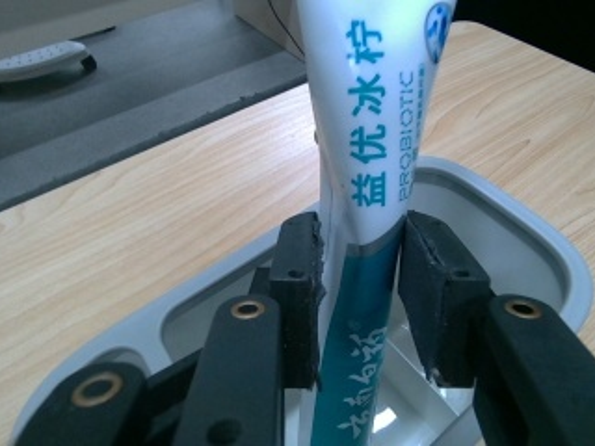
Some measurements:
As far as I can tell, the white tube near (369, 140) is 0.078 m from the camera.
As far as I can tell, the pale grey holder near (538, 233) is 0.121 m from the camera.
As far as I can tell, the spot at (264, 222) is 0.280 m from the camera.
As far as I can tell, the spot at (64, 134) is 1.395 m from the camera.
As far as I can tell, the spot at (465, 82) is 0.371 m from the camera.
As far as I can tell, the spot at (183, 168) is 0.321 m from the camera.
From the camera's viewpoint, the closer of the spot at (147, 47) and the spot at (339, 153) is the spot at (339, 153).
